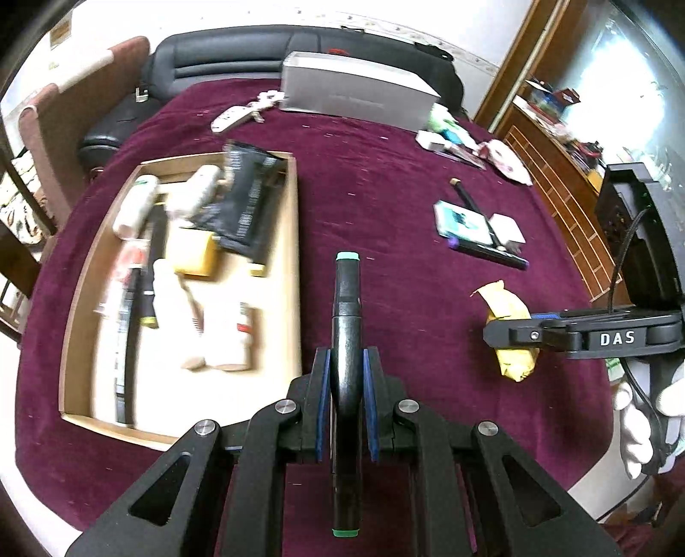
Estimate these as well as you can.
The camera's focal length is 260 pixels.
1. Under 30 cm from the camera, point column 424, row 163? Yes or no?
No
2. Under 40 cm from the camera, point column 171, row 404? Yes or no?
Yes
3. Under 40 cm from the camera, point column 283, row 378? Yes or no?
Yes
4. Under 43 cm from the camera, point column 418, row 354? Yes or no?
Yes
